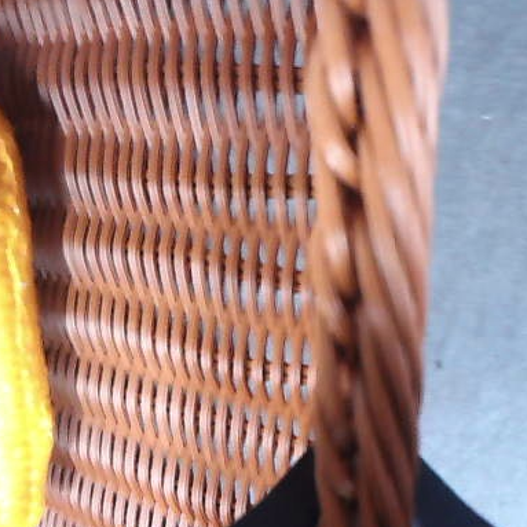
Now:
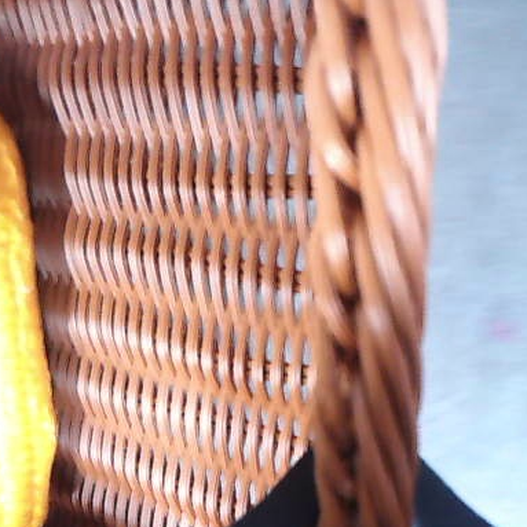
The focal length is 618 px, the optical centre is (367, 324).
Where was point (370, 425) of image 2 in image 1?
moved
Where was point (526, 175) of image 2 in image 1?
hidden
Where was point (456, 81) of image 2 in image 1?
hidden
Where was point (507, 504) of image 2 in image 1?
hidden
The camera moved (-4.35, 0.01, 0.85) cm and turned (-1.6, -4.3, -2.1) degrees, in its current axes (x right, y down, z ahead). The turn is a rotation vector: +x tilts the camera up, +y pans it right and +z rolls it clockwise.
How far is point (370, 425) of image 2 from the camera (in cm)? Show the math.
In image 1: it moved, so can't triangulate
Depth by eye: about 8.6 cm
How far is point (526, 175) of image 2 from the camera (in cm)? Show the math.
In image 1: hidden, so can't triangulate
Depth by eye: about 26.8 cm
